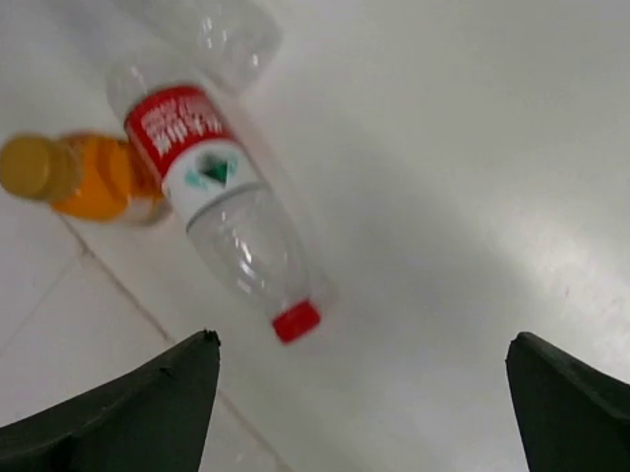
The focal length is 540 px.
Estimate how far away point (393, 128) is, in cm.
37.8
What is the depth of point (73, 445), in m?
0.08
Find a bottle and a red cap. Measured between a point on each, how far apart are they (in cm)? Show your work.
Bottle: pixel (241, 228), depth: about 36.0 cm
Red cap: pixel (300, 319), depth: about 35.8 cm
Gap in the image plane: about 7.3 cm
Depth gap = 36.0 - 35.8 = 0.2 cm
Distance = sqrt(gap in the image plane^2 + depth gap^2) = sqrt(7.3^2 + 0.2^2) = 7.3 cm
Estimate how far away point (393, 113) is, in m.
0.38
